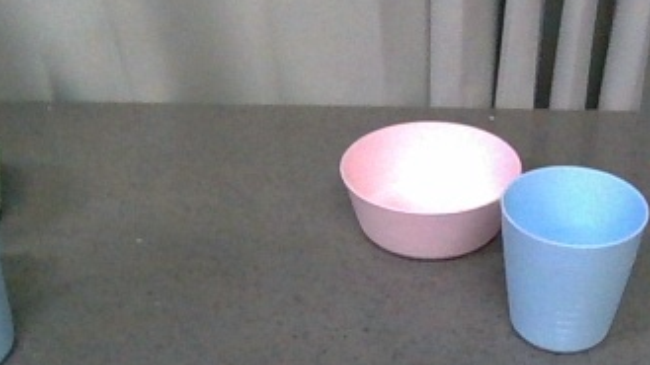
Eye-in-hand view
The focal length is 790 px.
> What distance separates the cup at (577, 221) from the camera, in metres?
It's about 0.451 metres away.
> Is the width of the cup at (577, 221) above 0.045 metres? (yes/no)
yes
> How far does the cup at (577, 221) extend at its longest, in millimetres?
I'd put the cup at (577, 221) at 103 millimetres.
